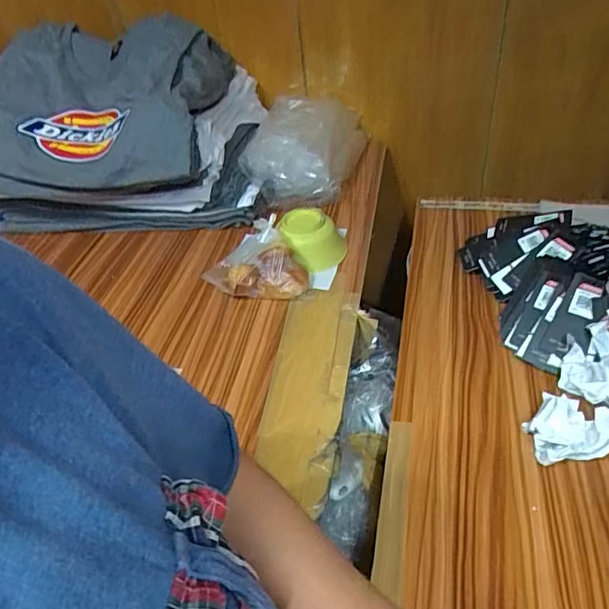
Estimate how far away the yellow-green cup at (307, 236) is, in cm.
84.6
